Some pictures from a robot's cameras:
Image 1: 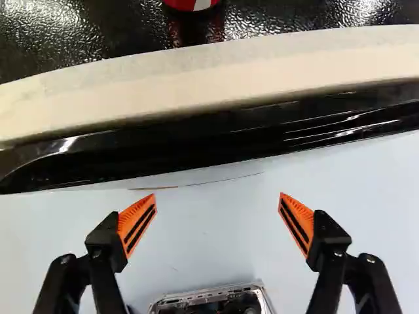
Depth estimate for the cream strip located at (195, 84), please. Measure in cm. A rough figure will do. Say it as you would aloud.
twelve centimetres
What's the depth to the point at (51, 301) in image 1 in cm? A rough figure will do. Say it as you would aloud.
eight centimetres
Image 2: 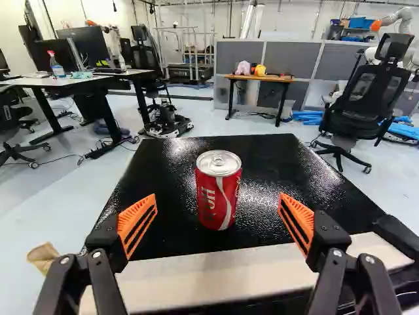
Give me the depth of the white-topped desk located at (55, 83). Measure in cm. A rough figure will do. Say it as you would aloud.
one hundred thirty-one centimetres
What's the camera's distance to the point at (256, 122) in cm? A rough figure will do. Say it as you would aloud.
two hundred eighty centimetres
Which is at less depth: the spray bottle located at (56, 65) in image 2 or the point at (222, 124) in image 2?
the spray bottle located at (56, 65) in image 2
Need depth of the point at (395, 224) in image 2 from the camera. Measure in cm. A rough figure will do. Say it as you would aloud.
twenty-two centimetres
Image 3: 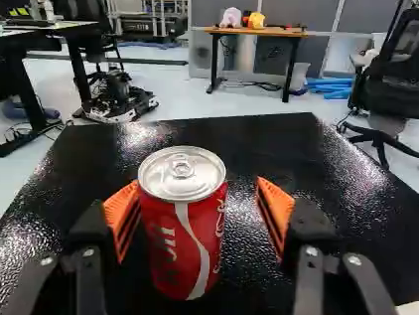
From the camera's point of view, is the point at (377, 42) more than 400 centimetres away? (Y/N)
N
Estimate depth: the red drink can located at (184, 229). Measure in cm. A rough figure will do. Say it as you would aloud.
fourteen centimetres
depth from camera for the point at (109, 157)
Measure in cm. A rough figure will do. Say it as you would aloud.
thirty-three centimetres
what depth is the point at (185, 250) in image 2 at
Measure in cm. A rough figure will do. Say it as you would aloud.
twenty-one centimetres
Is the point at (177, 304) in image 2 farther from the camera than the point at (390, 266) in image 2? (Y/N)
N
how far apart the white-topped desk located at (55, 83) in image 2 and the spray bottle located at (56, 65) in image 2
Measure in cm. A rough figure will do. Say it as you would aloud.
thirty-four centimetres
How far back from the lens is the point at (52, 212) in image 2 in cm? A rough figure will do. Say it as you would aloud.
one hundred eighteen centimetres
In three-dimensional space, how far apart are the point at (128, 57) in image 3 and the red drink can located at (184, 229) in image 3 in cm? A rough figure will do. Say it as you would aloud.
four hundred fifty-four centimetres
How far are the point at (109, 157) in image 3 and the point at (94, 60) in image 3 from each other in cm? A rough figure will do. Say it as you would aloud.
two hundred eighty-three centimetres
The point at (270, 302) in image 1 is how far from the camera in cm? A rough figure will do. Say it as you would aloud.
sixty-four centimetres
